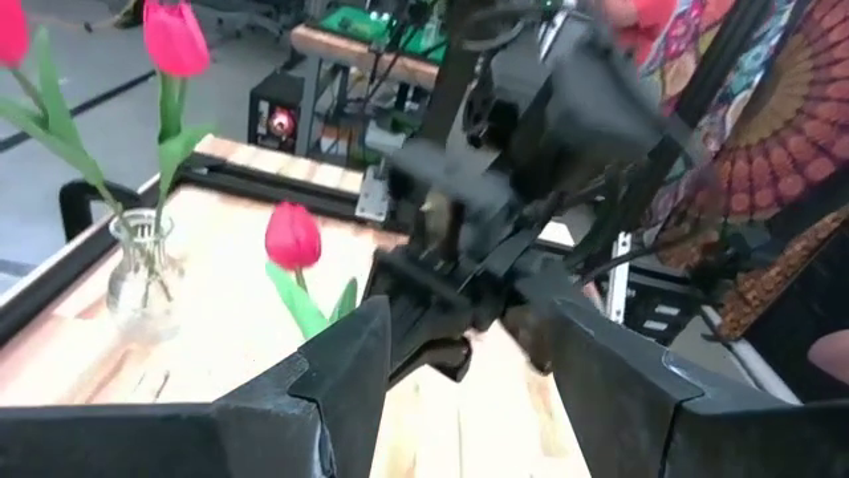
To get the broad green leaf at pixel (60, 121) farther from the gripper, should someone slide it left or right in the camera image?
Left

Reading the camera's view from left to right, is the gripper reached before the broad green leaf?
No

